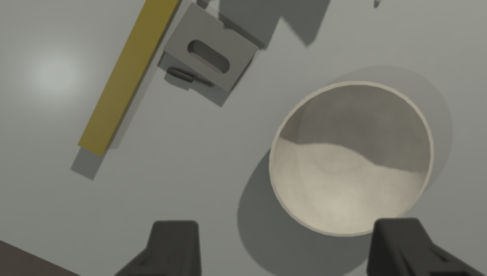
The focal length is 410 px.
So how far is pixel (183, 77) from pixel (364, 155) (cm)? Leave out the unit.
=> 19.1
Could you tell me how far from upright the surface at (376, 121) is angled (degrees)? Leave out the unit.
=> 58
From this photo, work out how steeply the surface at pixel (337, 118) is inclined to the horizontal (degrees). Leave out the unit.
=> 4
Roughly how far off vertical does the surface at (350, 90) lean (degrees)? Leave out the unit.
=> 36
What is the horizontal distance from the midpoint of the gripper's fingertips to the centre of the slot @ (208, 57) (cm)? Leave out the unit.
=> 3.8
